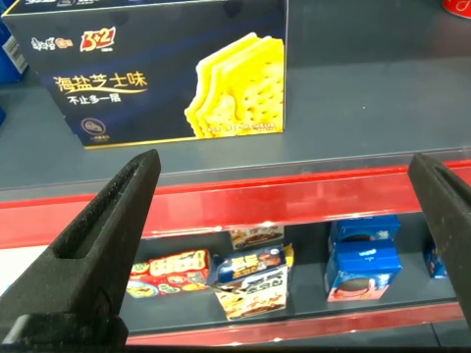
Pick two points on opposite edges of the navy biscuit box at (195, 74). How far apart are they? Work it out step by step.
Actual size ≈ 15.7 cm
Endpoints: (37, 74), (284, 74)
Apparent size = 284 − 37 = 247 px
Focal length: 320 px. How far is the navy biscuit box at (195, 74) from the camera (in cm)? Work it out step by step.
Depth = focal length × actual size / apparent size = 320 × 15.7 / 247 = 20.3 cm
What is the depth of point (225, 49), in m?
0.196
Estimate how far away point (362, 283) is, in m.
0.502
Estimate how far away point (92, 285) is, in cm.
7.4
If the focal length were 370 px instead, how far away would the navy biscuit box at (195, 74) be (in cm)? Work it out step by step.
Depth = focal length × actual size / apparent size = 370 × 15.7 / 247 = 23.5 cm
